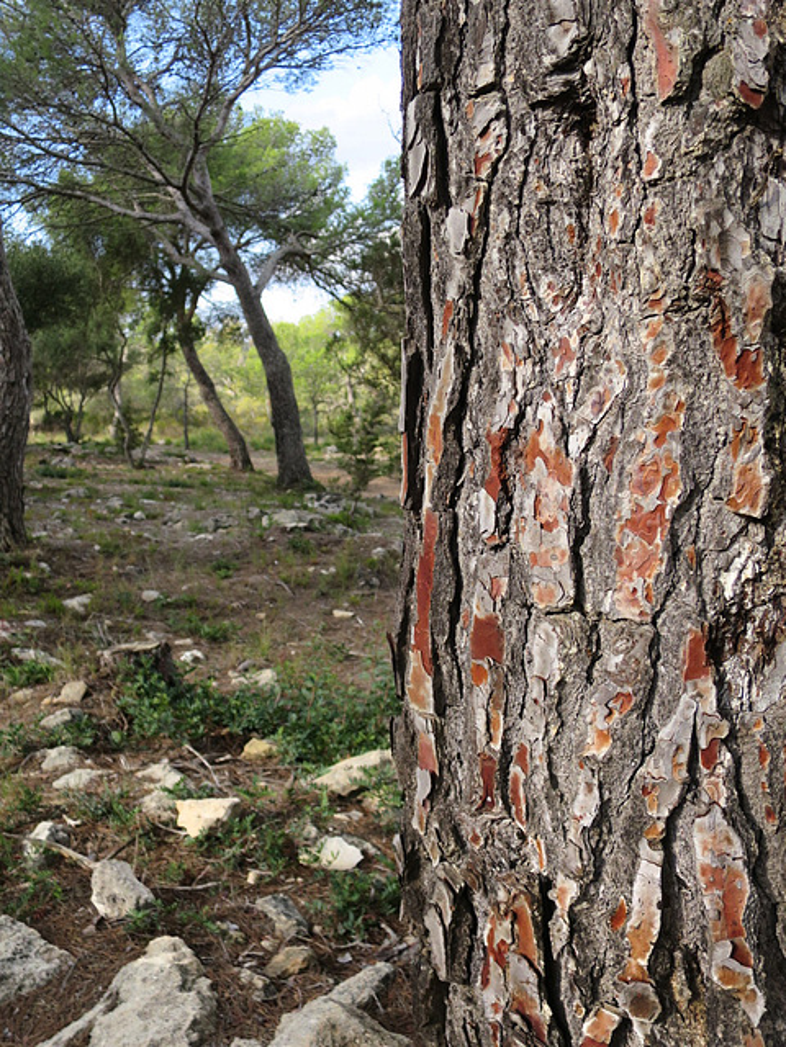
Distance, the scattered stone at <354, 772> to the white limestone rock at <118, 890>? No need to be exact.
~92 centimetres
Any idea how wide the white limestone rock at <118, 890> is? No need to be exact.
The white limestone rock at <118, 890>: about 16 centimetres.
